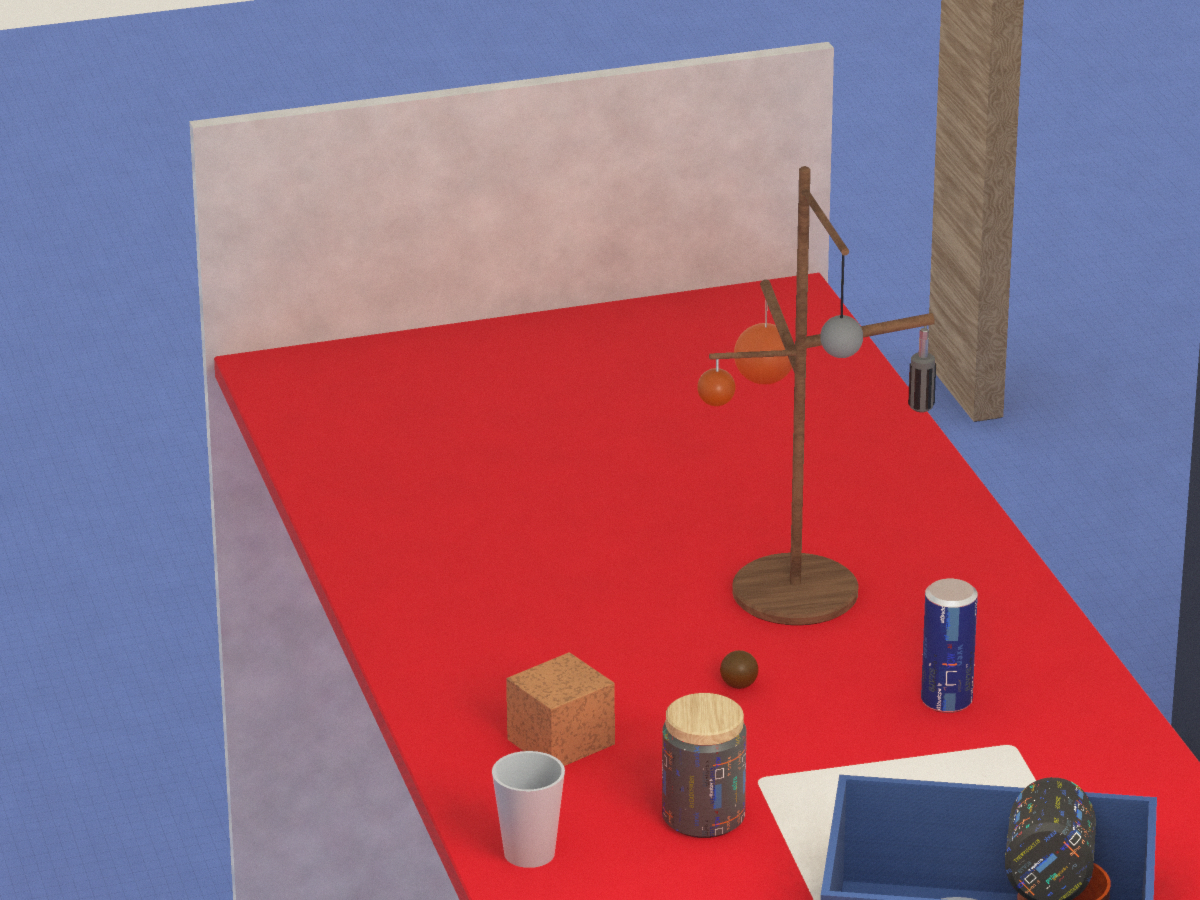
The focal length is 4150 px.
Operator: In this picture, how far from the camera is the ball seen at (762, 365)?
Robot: Approximately 4.48 metres
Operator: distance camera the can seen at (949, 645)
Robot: Approximately 4.22 metres
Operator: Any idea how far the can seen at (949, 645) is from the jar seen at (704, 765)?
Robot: Approximately 0.34 metres
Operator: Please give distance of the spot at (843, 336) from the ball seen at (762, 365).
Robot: Approximately 0.36 metres
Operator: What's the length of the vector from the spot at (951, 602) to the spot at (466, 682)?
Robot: Approximately 0.52 metres
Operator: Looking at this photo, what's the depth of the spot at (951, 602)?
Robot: Approximately 4.20 metres
